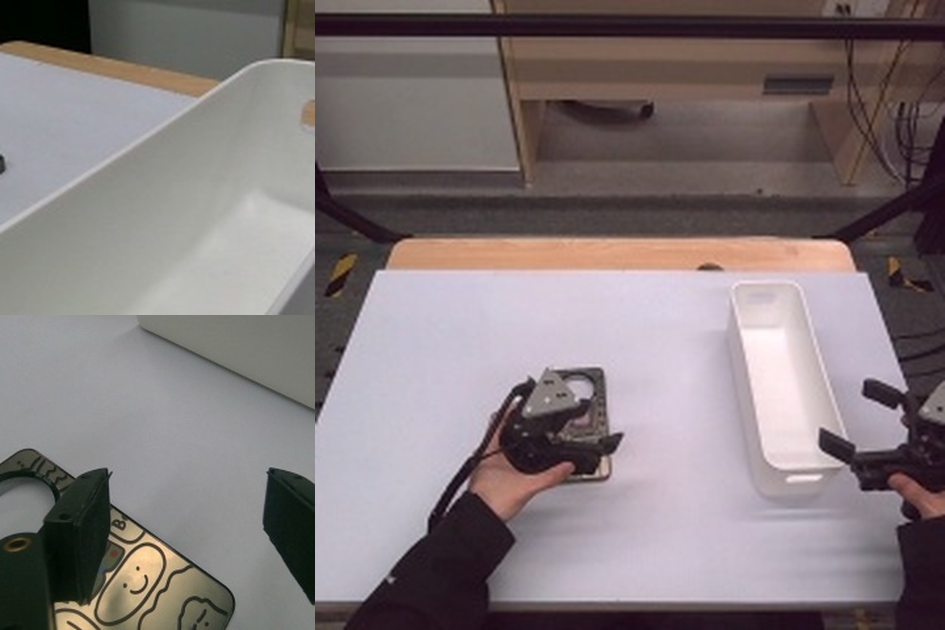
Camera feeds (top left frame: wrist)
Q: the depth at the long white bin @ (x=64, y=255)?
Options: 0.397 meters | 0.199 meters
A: 0.199 meters
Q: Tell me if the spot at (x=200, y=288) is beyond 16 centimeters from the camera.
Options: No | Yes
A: Yes
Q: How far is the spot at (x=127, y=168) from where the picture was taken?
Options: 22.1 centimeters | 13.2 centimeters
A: 22.1 centimeters
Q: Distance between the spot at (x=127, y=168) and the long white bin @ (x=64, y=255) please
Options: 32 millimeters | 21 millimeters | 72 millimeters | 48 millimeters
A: 48 millimeters
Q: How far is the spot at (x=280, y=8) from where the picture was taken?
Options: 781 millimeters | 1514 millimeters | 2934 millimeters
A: 1514 millimeters
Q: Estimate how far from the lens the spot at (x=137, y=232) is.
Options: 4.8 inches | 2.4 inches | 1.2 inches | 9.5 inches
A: 9.5 inches
